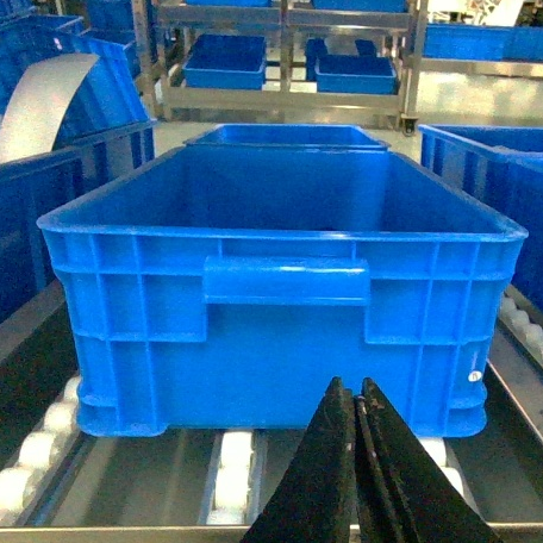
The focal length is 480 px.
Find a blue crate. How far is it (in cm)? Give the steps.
Pixel: (299, 268)
Edges: (66, 291), (501, 291)
Apparent size = 501 - 66 = 435 px
True size ≈ 29.1 cm
Distance = focal length · true size / apparent size = 480 · 29.1 / 435 = 32.1 cm
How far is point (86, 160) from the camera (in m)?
0.733
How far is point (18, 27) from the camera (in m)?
0.683
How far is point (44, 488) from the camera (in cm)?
33.7
